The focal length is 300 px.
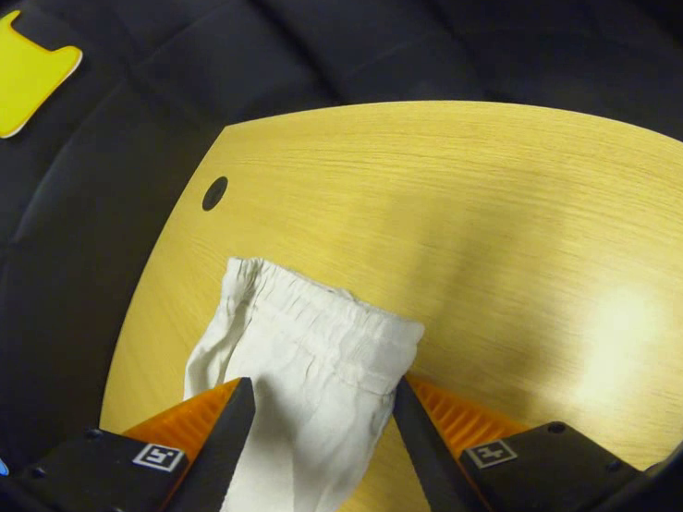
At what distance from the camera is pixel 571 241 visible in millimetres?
114

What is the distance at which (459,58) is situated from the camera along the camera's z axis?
418mm

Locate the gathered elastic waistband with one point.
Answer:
[318, 305]

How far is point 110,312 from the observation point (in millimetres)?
393

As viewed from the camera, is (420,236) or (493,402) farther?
(420,236)

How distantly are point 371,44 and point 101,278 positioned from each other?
0.677 metres

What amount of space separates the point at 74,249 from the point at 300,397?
1.463 ft

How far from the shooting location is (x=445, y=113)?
193 mm

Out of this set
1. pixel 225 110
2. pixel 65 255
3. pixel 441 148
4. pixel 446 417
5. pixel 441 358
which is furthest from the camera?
pixel 225 110

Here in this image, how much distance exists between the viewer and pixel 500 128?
0.530 feet

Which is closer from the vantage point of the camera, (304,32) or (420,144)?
(420,144)

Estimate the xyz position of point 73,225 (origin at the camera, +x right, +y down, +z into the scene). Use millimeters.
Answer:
(-407, -55, 312)

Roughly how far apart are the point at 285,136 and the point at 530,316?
30.9 centimetres

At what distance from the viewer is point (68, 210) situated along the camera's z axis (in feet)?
0.981

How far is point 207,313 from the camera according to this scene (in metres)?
0.251

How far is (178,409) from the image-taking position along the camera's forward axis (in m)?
0.089

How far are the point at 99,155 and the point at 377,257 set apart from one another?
0.439 meters

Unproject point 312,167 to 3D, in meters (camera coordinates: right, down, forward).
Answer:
(-0.025, -0.089, 0.251)
